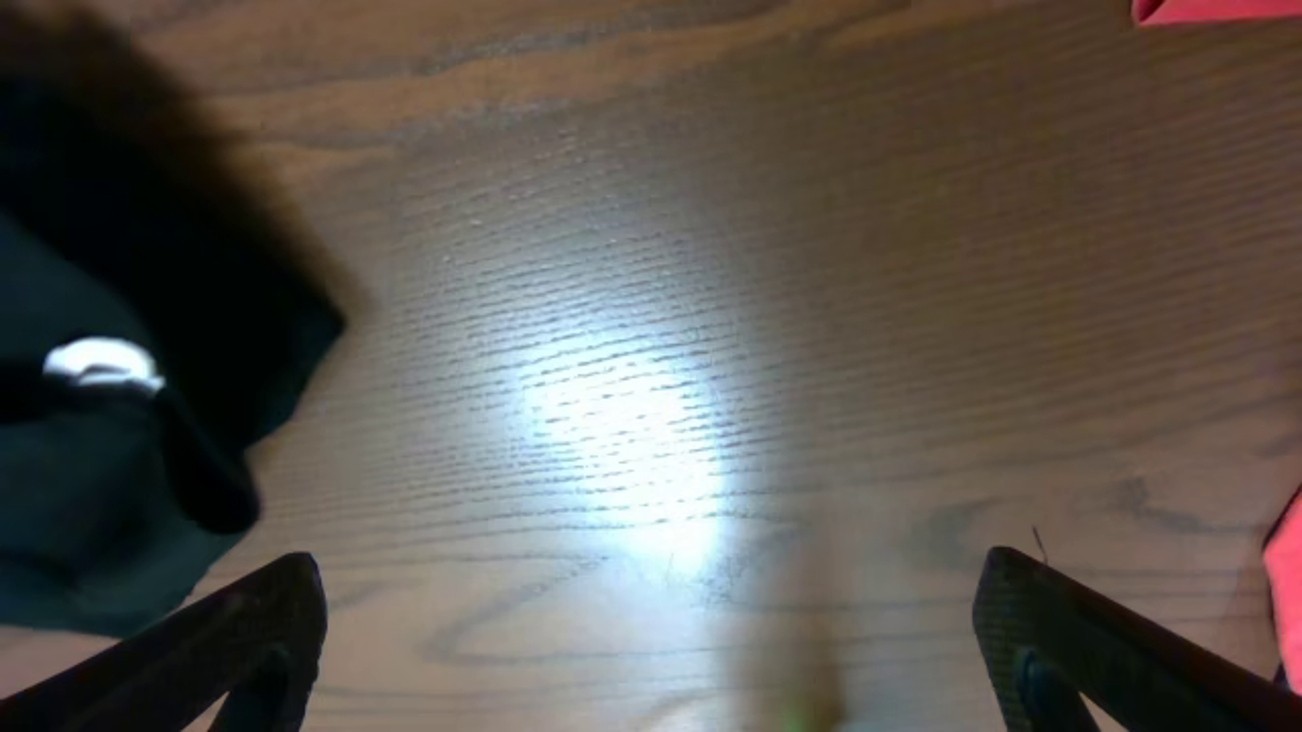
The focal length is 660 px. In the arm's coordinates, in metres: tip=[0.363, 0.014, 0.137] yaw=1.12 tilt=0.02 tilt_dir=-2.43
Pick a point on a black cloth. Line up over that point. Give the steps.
Black cloth: at (129, 265)
Where the gripper would land: (657, 288)
Error right in the picture ≈ -0.180 m
Error up in the picture ≈ 0.009 m
Picture right, in the arm's axes = (cos(yaw), sin(yaw)) = (cos(1.12), sin(1.12)) = (0.436, 0.900)
Picture up, in the arm's axes = (-sin(yaw), cos(yaw)) = (-0.900, 0.436)
Move = error right × picture right + error up × picture up = -0.180 × (0.436, 0.900) + 0.009 × (-0.900, 0.436) = (-0.087, -0.158) m
Goal = tip + move = (0.363, 0.014) + (-0.087, -0.158) = (0.276, -0.144) m
Length of the move = √((-0.087)² + (-0.158)²) = 0.180 m
Lined up before the move (within 0.02 m)? 0.180 ≥ 0.02, so no
